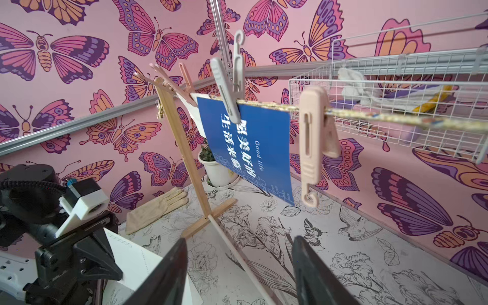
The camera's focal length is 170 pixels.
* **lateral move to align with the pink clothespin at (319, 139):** 4.8 centimeters right
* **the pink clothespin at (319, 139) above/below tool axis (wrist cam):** 4.6 centimeters up
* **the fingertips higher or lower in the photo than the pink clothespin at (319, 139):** lower
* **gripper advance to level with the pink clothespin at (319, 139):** 3.5 centimeters
